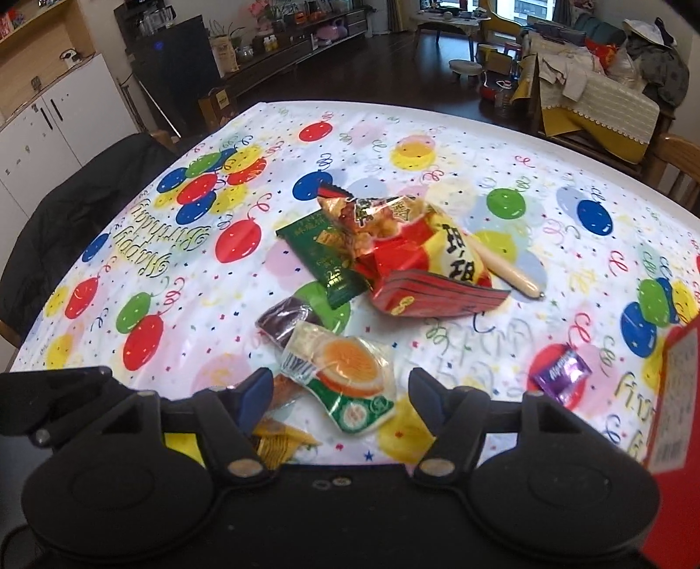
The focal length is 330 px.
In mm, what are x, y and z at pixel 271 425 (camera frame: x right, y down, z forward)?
(-40, 72, 171)

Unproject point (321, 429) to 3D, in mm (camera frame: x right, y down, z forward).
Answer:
(-12, 74, 175)

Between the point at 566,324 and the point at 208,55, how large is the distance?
2.409m

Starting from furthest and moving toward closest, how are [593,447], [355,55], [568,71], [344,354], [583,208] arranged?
[355,55] → [568,71] → [583,208] → [344,354] → [593,447]

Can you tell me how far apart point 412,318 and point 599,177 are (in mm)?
298

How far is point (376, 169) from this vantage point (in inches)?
11.77

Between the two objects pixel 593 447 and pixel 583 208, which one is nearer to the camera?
pixel 593 447

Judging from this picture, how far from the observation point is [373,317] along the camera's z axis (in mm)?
211

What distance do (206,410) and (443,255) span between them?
128mm

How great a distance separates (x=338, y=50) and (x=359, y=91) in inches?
56.51

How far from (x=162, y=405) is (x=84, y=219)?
0.521 meters

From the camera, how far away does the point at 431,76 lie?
7.085ft

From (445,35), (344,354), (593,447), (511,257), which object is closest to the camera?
(593,447)

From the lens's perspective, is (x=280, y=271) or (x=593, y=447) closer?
(x=593, y=447)

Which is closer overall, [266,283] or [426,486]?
[426,486]

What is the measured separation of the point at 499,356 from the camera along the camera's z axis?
0.184m

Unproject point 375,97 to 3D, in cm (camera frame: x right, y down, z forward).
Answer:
(22.6, -140.2, 196.2)

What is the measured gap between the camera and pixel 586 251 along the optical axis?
21.7 centimetres

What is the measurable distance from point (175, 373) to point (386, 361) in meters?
0.145

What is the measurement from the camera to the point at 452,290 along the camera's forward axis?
0.164m

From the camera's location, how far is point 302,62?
2.630 meters

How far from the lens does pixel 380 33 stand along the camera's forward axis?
320.6 centimetres

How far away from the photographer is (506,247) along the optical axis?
22.9cm
